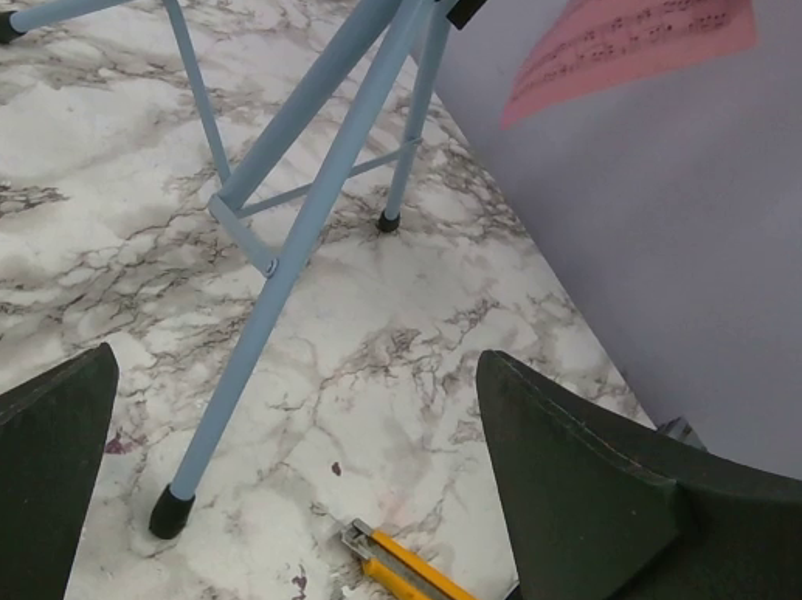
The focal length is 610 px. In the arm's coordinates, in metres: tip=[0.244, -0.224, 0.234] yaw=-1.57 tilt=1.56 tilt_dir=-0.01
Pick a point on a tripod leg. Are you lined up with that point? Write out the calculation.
Tripod leg: at (168, 520)
Spot straight below the gripper: (57, 565)
Gap right in the image ≈ 0.045 m
Gap up in the image ≈ 0.025 m
Image right, in the arm's axes = (cos(yaw), sin(yaw)) = (cos(-1.57), sin(-1.57)) = (0.001, -1.000)
Image up, in the arm's axes = (-sin(yaw), cos(yaw)) = (1.000, 0.001)
Move = gap right × image right + gap up × image up = 0.045 × (0.001, -1.000) + 0.025 × (1.000, 0.001) = (0.025, -0.045) m
New position = tip + move = (0.244, -0.224) + (0.025, -0.045) = (0.269, -0.269) m
Length of the move = √(0.025² + (-0.045)²) = 0.051 m
Lined up (within 0.02 m)? 0.051 ≥ 0.02, so no
